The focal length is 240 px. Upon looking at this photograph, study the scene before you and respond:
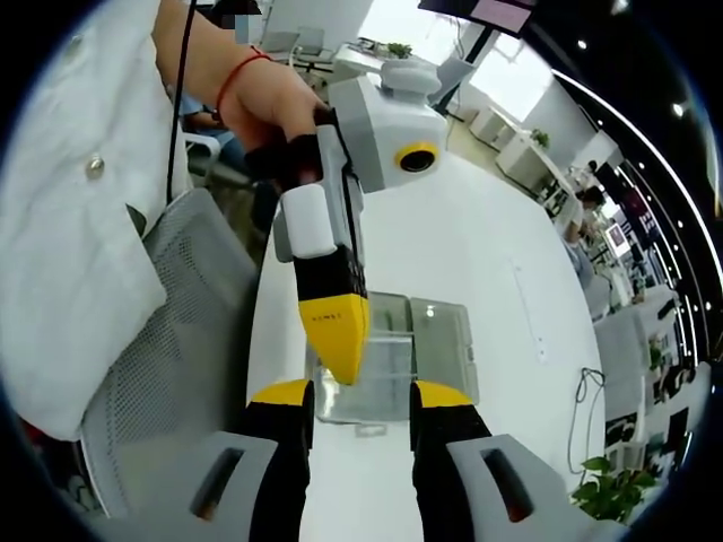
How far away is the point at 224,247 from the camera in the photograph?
23.5cm

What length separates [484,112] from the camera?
131.80 inches

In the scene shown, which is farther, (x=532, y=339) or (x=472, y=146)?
(x=472, y=146)

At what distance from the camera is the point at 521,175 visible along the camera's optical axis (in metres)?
3.022

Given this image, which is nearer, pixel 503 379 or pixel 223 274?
pixel 223 274

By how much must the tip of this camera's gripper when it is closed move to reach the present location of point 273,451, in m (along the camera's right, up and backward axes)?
(-0.029, 0.011, 0.074)

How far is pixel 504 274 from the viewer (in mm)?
505

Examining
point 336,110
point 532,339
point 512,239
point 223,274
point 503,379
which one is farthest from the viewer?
point 512,239

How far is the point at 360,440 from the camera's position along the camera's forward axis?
244 mm

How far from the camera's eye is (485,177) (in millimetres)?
773

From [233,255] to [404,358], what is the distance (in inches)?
9.78

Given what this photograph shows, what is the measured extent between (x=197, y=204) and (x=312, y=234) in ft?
0.529

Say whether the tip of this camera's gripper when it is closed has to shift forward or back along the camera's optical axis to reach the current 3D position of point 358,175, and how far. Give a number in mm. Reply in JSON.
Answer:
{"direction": "forward", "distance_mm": 25}

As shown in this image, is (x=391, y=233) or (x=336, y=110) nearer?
(x=336, y=110)

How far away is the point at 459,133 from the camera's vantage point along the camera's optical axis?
131.43 inches

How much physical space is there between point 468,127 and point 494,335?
16.794 ft

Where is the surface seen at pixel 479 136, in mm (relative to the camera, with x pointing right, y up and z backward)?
(2234, 2673, -3588)

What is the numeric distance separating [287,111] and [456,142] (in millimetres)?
3726

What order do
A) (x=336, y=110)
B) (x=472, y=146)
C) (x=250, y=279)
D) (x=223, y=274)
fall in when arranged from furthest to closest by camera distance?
(x=472, y=146) → (x=250, y=279) → (x=223, y=274) → (x=336, y=110)

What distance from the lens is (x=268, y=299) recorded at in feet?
0.969

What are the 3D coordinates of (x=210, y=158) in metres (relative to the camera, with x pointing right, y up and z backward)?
(-0.552, 0.428, -0.665)

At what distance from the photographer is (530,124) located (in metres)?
3.479

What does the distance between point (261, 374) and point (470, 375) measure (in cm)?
29.0

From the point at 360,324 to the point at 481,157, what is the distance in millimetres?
3993

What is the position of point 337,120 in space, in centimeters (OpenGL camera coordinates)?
(-1.3, 8.3, -10.7)

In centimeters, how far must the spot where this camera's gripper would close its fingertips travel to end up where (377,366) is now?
18.6

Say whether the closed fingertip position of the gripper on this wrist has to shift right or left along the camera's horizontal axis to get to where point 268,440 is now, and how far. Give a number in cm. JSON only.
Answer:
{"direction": "left", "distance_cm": 3.3}
